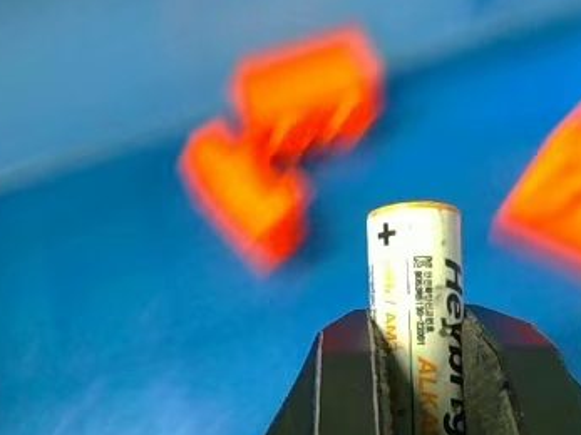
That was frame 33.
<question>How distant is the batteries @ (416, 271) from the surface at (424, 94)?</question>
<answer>approximately 93 millimetres</answer>
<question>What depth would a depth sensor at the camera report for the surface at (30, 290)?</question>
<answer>approximately 159 millimetres</answer>
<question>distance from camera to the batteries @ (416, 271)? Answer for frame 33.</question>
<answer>approximately 94 millimetres</answer>
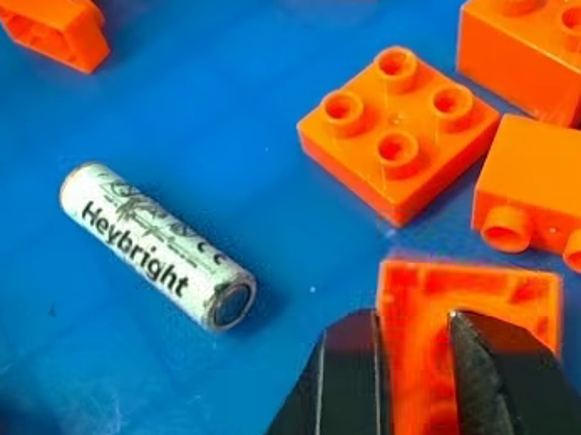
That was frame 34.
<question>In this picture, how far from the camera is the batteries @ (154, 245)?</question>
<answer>approximately 134 millimetres</answer>
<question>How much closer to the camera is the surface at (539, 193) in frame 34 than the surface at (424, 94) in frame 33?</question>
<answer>53 millimetres</answer>
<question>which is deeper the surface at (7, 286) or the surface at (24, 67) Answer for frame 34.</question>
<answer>the surface at (24, 67)</answer>
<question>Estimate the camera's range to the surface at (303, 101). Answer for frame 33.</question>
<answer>approximately 165 millimetres</answer>
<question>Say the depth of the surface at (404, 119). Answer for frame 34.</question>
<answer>approximately 143 millimetres</answer>
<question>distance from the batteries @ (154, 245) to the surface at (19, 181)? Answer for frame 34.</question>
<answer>approximately 54 millimetres</answer>
